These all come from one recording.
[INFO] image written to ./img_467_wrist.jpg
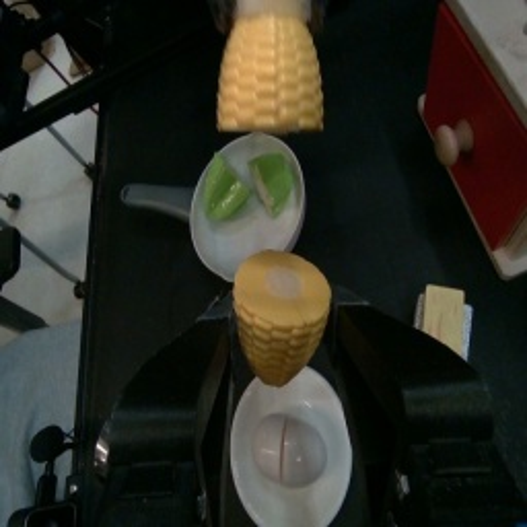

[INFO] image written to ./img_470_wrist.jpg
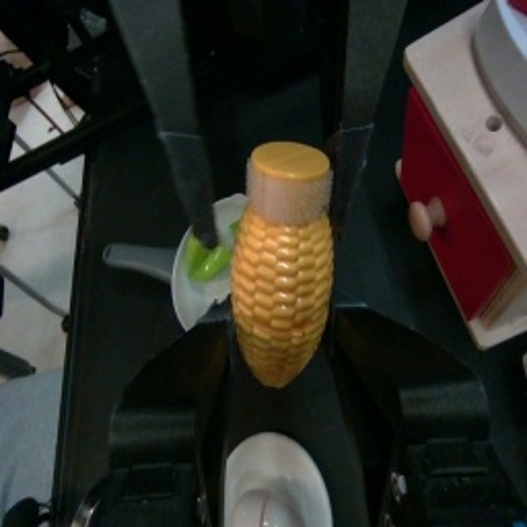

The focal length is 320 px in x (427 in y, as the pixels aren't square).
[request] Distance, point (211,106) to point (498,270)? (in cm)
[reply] 43.3 cm
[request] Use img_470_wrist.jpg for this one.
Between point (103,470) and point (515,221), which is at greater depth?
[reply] That would be point (103,470).
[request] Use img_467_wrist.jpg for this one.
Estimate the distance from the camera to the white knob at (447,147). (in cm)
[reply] I'd say 25.9 cm.
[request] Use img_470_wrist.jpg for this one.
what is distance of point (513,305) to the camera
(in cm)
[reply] Around 23.9 cm.
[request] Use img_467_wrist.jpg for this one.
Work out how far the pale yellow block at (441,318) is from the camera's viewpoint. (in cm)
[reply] Somewhere near 25.4 cm.
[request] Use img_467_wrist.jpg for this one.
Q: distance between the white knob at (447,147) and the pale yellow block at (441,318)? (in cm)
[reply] 10.3 cm or so.
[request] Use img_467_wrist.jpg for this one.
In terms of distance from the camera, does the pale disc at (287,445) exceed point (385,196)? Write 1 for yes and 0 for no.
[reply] 0
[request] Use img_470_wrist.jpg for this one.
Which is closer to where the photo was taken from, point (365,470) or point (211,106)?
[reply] I'd say point (365,470).
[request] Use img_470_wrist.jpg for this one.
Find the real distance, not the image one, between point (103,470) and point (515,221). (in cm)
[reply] ~41.5 cm
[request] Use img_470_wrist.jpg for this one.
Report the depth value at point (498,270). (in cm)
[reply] Close to 22.1 cm.
